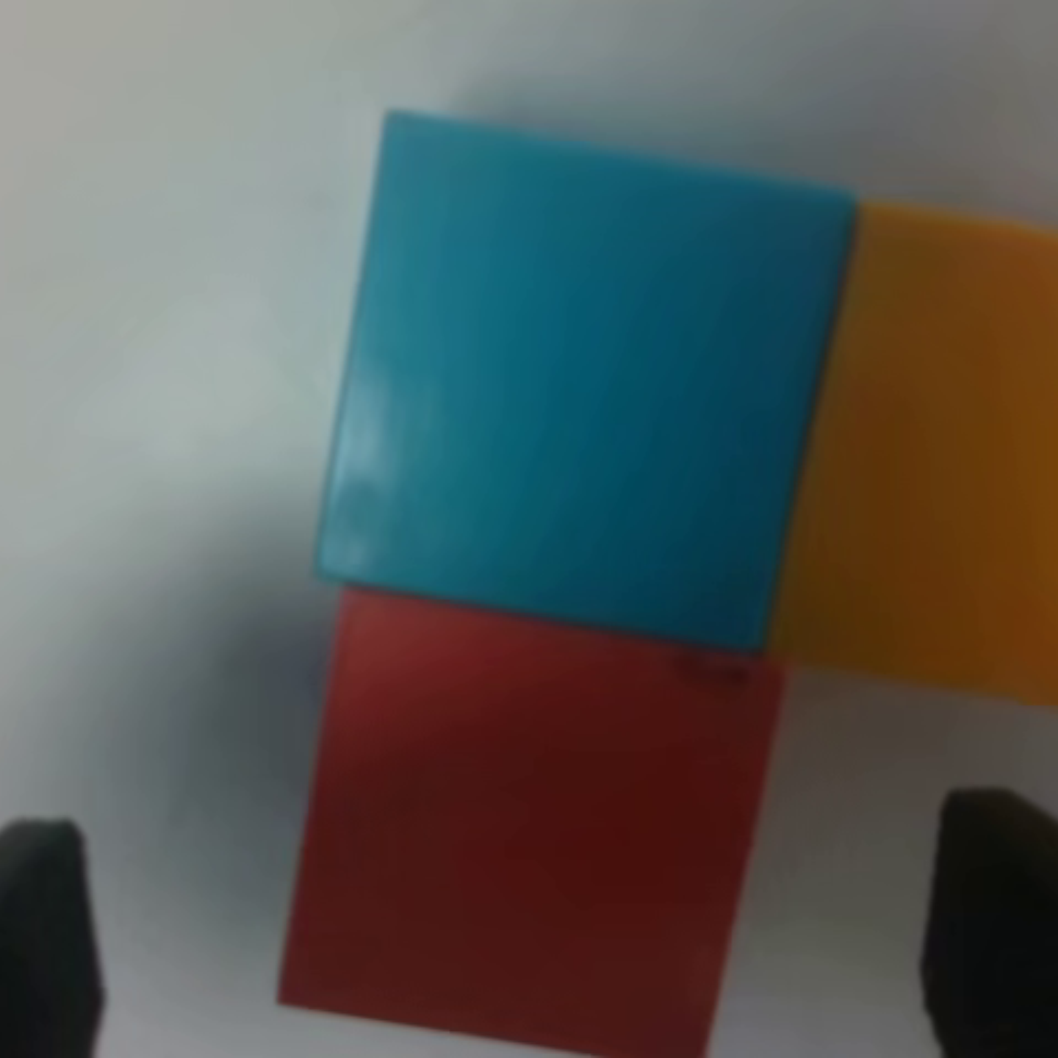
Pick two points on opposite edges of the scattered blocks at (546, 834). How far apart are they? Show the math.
Physical size ≈ 4.0 cm
Opposite edges: (312, 794), (746, 868)
Apparent size = sqrt((746 - 312)^2 + (868 - 794)^2) = 440 px
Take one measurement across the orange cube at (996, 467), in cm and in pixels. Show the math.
Physical size ≈ 4.1 cm
Opposite edges: (960, 688), (1036, 229)
Apparent size = sqrt((1036 - 960)^2 + (688 - 229)^2) = 465 px
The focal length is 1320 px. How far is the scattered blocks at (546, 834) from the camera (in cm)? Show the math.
Distance = focal length * physical size / apparent size = 1320 * 4.0 / 440 = 12.0 cm
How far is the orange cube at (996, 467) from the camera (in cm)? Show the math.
Distance = focal length * physical size / apparent size = 1320 * 4.1 / 465 = 11.6 cm
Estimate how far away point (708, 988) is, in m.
0.123
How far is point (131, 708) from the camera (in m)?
0.164
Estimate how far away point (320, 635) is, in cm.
16.2
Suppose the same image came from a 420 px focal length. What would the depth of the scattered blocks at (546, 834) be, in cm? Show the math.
Distance = focal length * physical size / apparent size = 420 * 4.0 / 440 = 3.8 cm
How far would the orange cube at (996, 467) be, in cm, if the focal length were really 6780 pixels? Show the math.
Distance = focal length * physical size / apparent size = 6780 * 4.1 / 465 = 59.8 cm
